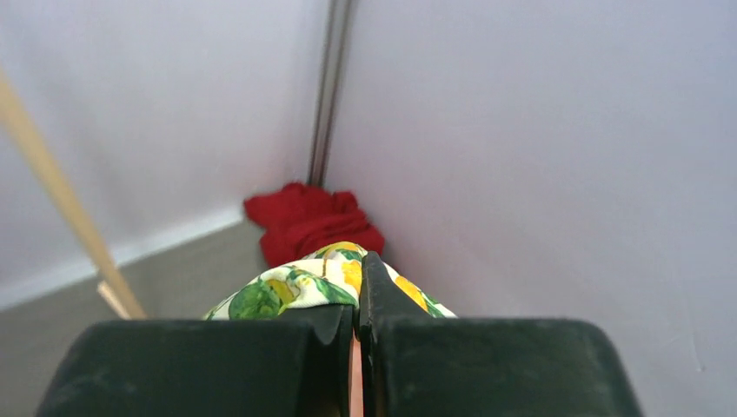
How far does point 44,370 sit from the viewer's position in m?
0.51

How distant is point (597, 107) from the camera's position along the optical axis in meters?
0.33

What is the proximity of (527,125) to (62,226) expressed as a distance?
63.0 centimetres

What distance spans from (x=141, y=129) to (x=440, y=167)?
1.349ft

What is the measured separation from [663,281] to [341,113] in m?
0.50

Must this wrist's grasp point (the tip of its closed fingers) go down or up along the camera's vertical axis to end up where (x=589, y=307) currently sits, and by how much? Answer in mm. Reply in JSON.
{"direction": "down", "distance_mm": 86}

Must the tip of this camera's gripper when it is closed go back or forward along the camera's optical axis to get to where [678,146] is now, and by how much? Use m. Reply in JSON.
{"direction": "forward", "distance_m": 0.146}

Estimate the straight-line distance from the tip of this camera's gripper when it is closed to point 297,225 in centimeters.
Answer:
52.6

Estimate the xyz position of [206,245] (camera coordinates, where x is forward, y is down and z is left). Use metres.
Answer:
(0.674, 0.058, 0.283)

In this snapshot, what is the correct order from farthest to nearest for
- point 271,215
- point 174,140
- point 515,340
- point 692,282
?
point 271,215 > point 174,140 > point 692,282 > point 515,340

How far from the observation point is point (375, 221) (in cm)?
69.5

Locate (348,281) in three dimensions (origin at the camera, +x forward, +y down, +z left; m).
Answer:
(0.107, 0.020, 0.004)

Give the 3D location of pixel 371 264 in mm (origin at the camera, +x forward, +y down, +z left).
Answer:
(124, 17, -3)

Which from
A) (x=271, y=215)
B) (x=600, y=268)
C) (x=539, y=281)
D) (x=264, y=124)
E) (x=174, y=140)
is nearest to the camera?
(x=600, y=268)

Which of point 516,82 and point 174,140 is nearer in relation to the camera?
point 516,82

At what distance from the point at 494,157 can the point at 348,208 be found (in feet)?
1.08

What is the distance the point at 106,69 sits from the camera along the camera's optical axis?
17.09 inches

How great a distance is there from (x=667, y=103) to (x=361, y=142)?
42.4 cm

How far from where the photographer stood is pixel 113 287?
387 mm

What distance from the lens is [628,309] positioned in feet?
1.23

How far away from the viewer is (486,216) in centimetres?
48.0

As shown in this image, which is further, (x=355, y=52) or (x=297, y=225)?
(x=297, y=225)

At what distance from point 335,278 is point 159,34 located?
468 mm

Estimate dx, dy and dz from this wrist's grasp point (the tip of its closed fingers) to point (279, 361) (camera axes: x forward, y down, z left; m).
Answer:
(-0.117, -0.005, 0.004)

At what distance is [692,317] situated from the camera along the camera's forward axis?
1.090 feet

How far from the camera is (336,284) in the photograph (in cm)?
10.4

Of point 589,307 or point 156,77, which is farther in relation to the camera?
point 156,77
